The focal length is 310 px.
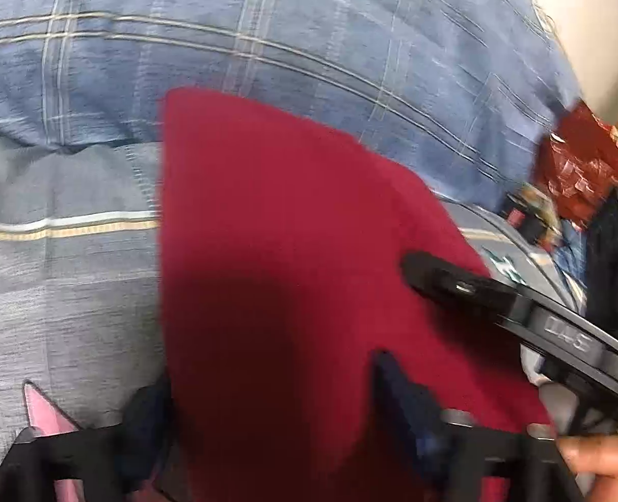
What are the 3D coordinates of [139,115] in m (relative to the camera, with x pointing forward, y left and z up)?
(0.208, 0.129, 0.109)

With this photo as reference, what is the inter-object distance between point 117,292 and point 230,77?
0.181 meters

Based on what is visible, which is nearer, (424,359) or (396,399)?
(396,399)

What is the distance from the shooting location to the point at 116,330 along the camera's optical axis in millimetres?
125

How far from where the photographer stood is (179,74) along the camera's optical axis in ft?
0.652

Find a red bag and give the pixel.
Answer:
(583, 164)

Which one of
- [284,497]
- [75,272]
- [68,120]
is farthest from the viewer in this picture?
[68,120]

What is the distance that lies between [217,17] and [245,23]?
0.022 m

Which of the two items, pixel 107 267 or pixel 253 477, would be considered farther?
pixel 107 267

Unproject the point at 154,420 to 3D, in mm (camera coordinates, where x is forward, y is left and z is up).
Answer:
(70, 41, -46)

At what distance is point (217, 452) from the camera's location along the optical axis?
7.9 cm

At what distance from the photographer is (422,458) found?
6.4cm

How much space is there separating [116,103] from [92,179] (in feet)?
0.225

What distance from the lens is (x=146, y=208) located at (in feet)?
0.602

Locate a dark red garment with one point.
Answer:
[292,282]

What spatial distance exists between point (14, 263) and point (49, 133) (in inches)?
5.00

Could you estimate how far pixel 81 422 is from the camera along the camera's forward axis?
91 mm

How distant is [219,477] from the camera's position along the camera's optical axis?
7.5cm

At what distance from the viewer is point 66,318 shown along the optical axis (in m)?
0.115
